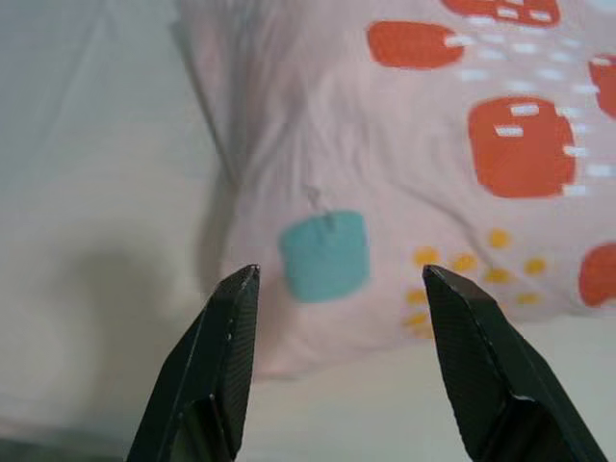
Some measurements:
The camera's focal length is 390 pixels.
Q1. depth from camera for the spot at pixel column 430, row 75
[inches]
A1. 9.7

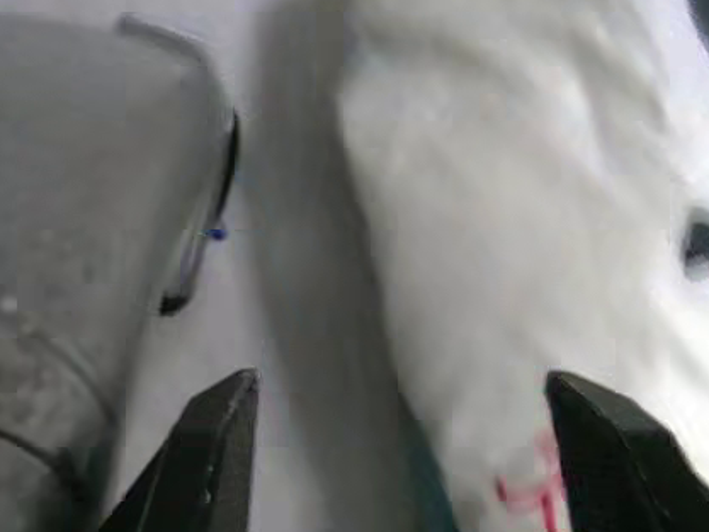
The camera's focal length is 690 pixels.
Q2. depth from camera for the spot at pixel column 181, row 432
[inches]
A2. 3.4

